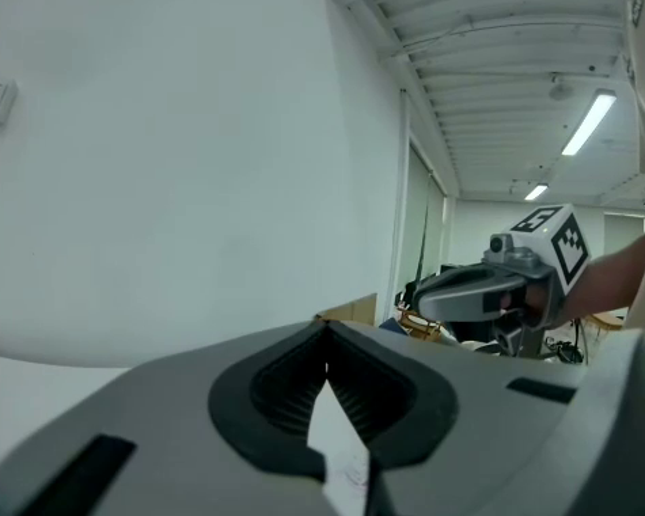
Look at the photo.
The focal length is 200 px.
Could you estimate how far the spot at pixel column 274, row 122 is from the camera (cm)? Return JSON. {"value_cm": 56.1}
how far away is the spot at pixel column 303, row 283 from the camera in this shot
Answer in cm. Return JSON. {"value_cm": 80.2}
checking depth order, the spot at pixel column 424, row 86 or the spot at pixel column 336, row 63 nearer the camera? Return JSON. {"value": "spot at pixel column 336, row 63"}
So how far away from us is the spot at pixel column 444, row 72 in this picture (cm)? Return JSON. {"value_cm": 113.0}
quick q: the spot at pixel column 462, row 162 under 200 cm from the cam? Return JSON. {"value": false}
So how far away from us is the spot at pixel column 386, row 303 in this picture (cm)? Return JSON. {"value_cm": 151.5}
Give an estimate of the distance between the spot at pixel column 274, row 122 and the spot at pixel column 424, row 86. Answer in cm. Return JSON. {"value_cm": 177.5}
